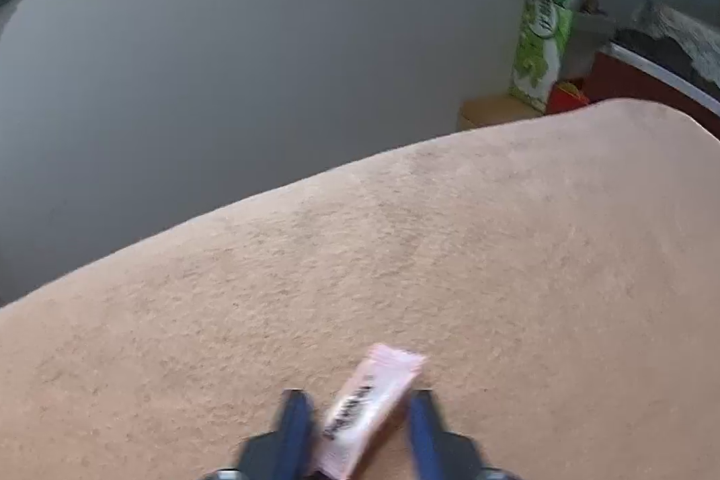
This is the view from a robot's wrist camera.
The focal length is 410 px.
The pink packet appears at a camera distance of 12.4 cm.
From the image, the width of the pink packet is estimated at 1.5 cm.
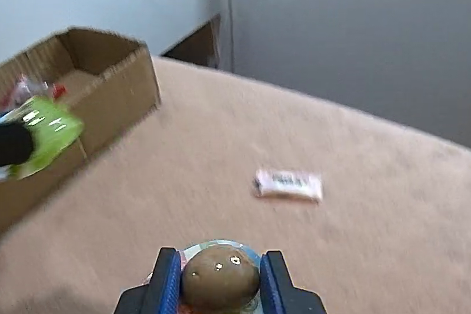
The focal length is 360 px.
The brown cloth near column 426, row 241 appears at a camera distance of 21.5 cm.
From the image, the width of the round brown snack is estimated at 2.6 cm.
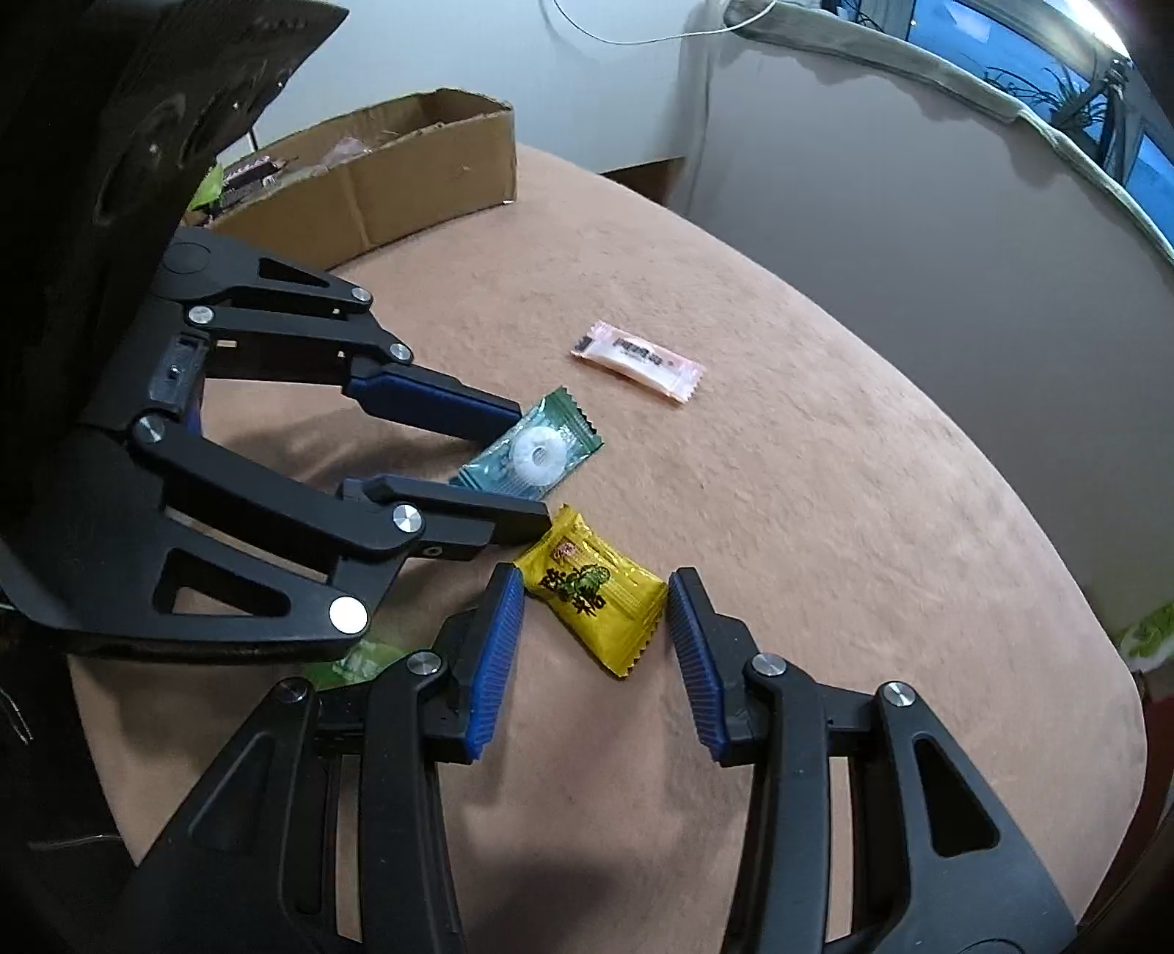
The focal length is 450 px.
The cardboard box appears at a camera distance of 19.7 cm.
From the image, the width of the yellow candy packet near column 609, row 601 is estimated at 2.5 cm.
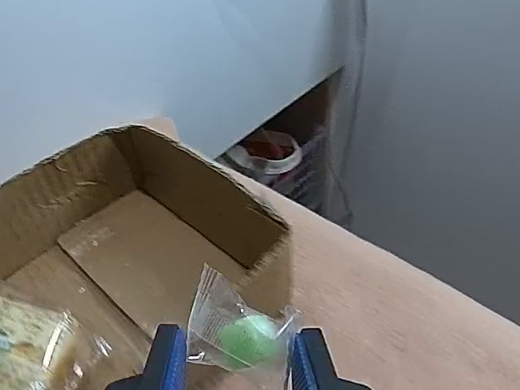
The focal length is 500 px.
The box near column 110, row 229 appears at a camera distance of 34.9 cm.
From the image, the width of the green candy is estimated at 1.6 cm.
